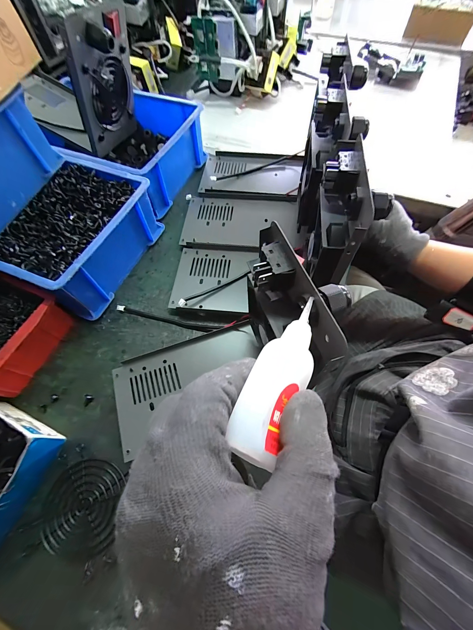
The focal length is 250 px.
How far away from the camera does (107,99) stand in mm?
424

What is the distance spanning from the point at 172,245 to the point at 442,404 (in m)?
0.400

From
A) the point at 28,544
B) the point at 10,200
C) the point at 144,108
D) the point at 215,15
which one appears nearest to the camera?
the point at 28,544

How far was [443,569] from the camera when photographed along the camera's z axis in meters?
0.129

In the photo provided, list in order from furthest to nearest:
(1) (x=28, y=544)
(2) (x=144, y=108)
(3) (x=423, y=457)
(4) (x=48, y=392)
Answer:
(2) (x=144, y=108), (4) (x=48, y=392), (1) (x=28, y=544), (3) (x=423, y=457)

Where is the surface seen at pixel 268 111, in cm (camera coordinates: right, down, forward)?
(7.6, -48.2, 65.5)

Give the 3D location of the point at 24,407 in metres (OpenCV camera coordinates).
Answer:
(-0.260, 0.118, 0.293)

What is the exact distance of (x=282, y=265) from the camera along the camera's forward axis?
0.180 meters

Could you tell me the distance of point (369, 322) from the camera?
1.642 ft

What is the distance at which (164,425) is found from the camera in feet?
0.342

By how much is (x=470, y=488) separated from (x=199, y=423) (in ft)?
0.540

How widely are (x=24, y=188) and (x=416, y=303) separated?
701 mm

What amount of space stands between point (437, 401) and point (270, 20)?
34.33 inches

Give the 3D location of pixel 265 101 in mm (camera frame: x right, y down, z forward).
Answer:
(69, -505, 659)

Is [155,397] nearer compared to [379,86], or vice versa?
[155,397]

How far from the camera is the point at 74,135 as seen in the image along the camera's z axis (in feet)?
1.517

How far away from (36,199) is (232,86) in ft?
1.791

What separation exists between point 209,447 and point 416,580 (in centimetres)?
17.7

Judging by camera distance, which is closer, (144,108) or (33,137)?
(33,137)

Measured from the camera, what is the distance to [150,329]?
34.2cm

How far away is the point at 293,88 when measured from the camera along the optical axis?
69.0 cm

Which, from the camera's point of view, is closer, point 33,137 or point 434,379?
point 434,379

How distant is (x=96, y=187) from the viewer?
0.383 metres
